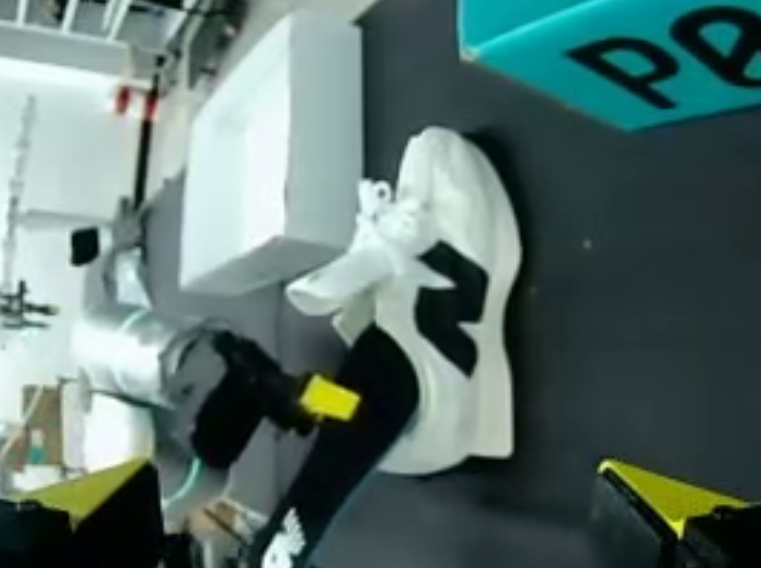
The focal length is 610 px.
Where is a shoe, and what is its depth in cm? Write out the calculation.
Location: (429, 268)
Edges: (365, 185), (510, 452)
Span in the image = √((510 − 365)² + (452 − 185)²) = 304 px
True span ≈ 25.0 cm
Distance = focal length × true span ÷ span in the image = 610 × 25.0 ÷ 304 = 50.2 cm
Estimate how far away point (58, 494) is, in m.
0.083
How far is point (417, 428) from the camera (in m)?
0.432
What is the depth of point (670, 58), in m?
0.279
